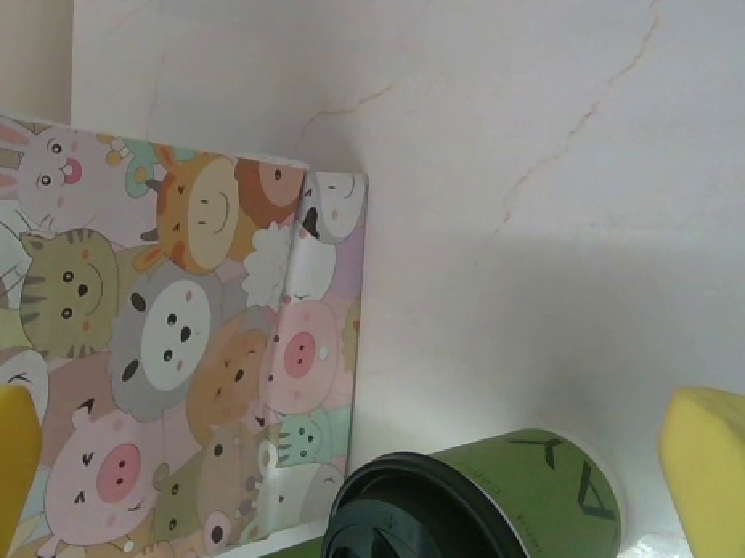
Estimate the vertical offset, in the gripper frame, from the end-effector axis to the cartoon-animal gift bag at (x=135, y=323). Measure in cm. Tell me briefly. It's 9.6cm down in the gripper's frame.
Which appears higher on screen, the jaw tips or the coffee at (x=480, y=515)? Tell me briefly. In the 2D image, the jaw tips appear higher than the coffee at (x=480, y=515).
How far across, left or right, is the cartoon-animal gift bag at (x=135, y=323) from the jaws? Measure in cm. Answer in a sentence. The side-to-side move that centers the gripper on the cartoon-animal gift bag at (x=135, y=323) is 8.9cm to the left.
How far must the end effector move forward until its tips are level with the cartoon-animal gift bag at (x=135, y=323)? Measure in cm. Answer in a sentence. Depth-wise, along the approach, the cartoon-animal gift bag at (x=135, y=323) lies in front of the fingers by 14.4cm.
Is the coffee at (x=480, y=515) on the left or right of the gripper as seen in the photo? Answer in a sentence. Relative to my fingers, the coffee at (x=480, y=515) is on my right.
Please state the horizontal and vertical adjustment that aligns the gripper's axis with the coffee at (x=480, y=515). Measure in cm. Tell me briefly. The gripper should go 4.3cm to the right and 11.0cm down.
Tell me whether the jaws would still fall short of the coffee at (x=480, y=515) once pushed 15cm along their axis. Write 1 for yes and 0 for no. 0
